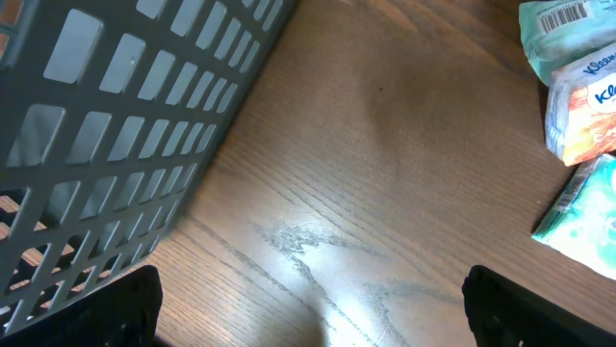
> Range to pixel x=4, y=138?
I'd say 10.6 centimetres.
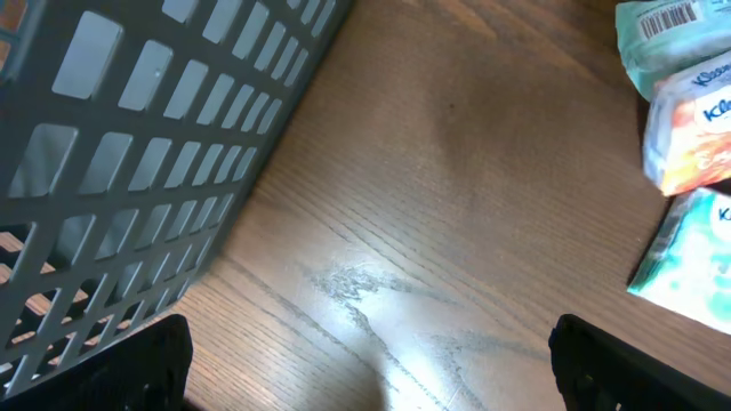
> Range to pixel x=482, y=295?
I'd say 27.1 centimetres.
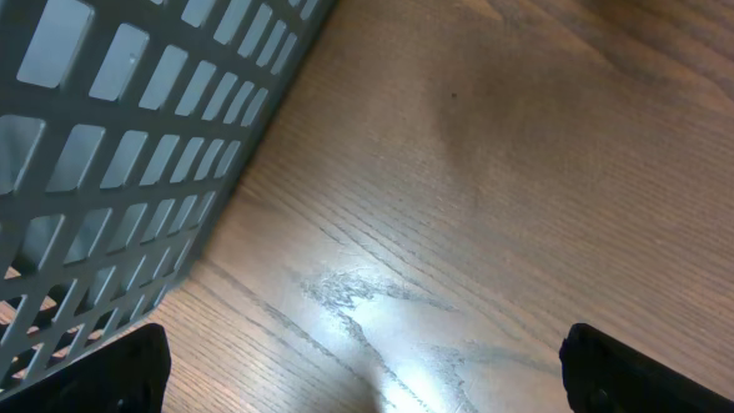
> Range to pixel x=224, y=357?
I'd say 31.0 centimetres.
